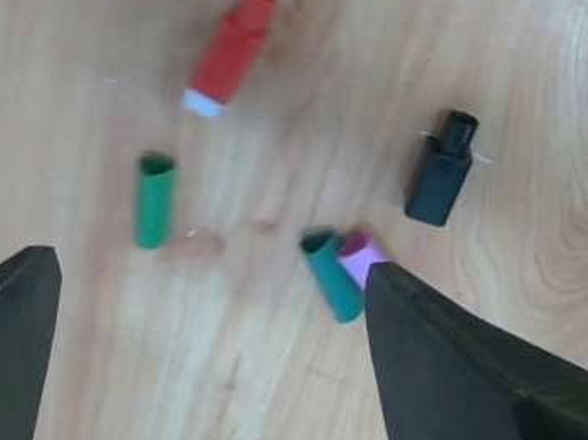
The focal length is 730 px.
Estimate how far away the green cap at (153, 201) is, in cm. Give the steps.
Real size ≈ 3.3 cm
Endpoints: (150, 249), (158, 152)
Size in the image = √((158 - 150)² + (249 - 152)²) = 97 px
Depth = focal length · real size / size in the image = 730 · 3.3 / 97 = 24.8 cm
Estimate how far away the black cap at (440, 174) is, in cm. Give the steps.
Real size ≈ 3.5 cm
Endpoints: (423, 223), (463, 112)
Size in the image = √((463 - 423)² + (223 - 112)²) = 118 px
Depth = focal length · real size / size in the image = 730 · 3.5 / 118 = 21.7 cm
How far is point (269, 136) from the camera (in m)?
0.226
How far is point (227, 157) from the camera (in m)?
0.233
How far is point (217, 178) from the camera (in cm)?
23.7
